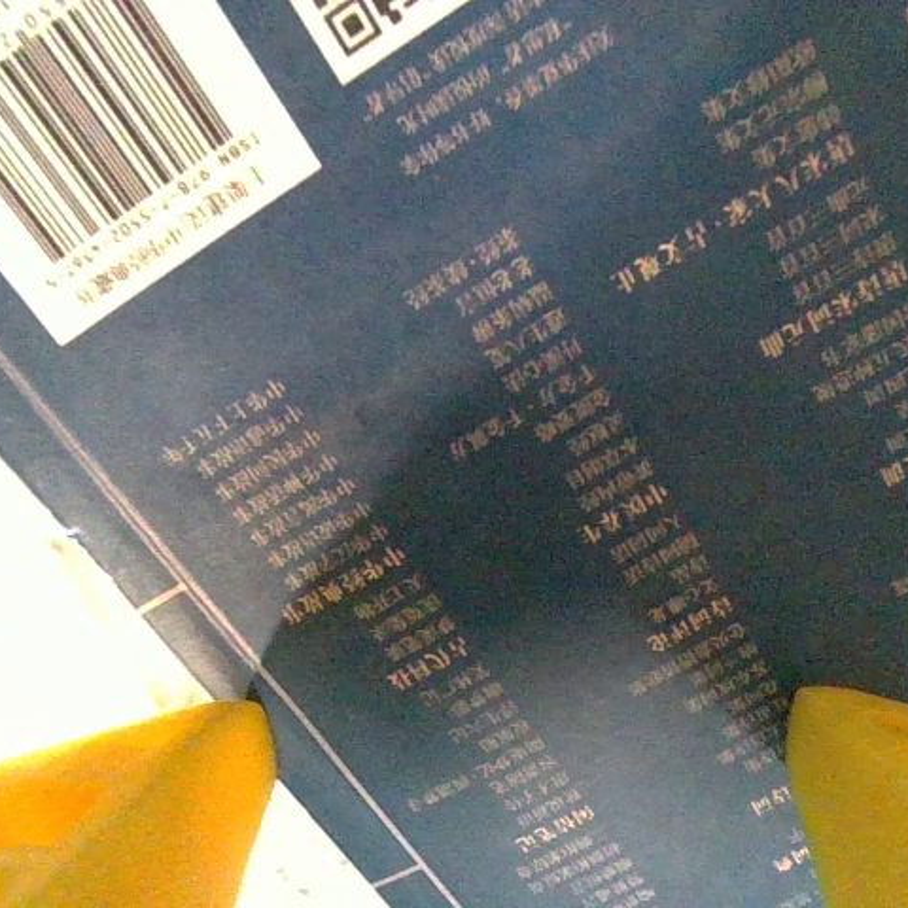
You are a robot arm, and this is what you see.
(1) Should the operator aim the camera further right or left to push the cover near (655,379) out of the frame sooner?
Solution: left
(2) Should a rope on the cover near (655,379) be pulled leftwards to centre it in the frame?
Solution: yes
